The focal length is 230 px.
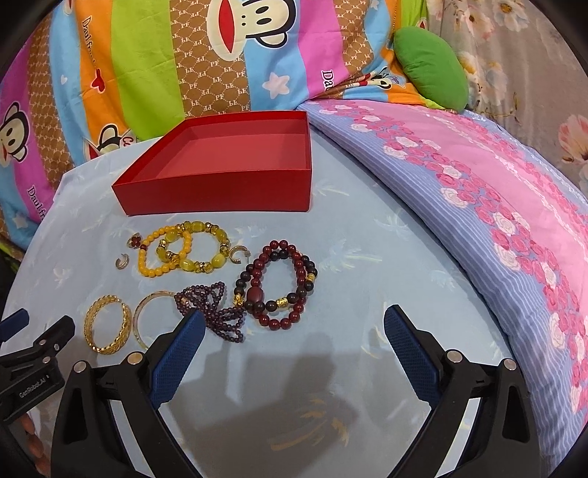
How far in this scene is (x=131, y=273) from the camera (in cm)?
18.4

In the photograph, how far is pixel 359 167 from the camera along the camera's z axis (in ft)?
1.016

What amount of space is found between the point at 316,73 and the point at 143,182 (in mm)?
446

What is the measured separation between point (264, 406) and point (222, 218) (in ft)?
0.604

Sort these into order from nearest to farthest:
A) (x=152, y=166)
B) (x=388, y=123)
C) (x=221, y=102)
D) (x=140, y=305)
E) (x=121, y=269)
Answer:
(x=140, y=305), (x=121, y=269), (x=152, y=166), (x=388, y=123), (x=221, y=102)

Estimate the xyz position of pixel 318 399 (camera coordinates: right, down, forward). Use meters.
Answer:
(0.014, 0.096, 0.120)

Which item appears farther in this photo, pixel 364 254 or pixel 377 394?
pixel 364 254

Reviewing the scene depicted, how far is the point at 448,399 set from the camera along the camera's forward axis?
44 millimetres

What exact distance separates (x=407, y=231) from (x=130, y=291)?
0.931 feet

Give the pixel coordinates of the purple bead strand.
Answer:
(213,307)

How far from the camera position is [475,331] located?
139 millimetres

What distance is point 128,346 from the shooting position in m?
0.135

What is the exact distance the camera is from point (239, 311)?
0.500 ft

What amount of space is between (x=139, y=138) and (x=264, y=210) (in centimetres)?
40.9

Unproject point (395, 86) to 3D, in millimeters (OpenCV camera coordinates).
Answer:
(301, -478, 507)

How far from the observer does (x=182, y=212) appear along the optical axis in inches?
9.51

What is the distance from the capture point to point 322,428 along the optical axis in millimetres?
106

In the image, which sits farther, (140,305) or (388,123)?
(388,123)
